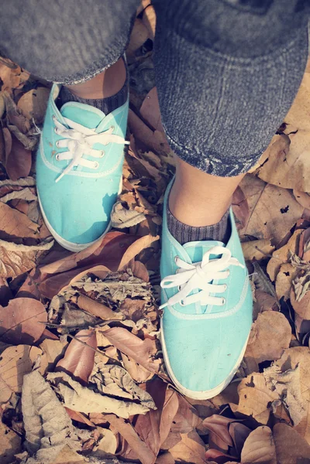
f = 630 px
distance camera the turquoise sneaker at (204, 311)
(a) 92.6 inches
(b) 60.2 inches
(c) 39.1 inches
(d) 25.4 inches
(d) 25.4 inches
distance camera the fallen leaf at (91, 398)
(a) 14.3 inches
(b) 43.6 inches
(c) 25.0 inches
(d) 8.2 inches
(c) 25.0 inches
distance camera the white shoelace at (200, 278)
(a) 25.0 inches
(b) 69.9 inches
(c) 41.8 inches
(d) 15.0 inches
(a) 25.0 inches
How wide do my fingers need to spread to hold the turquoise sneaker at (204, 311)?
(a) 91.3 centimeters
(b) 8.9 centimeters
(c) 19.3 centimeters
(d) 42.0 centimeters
(b) 8.9 centimeters
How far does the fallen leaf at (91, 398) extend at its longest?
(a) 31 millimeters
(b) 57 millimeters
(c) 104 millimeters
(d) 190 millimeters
(c) 104 millimeters
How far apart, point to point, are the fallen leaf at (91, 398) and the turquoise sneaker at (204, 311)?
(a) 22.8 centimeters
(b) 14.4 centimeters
(b) 14.4 centimeters
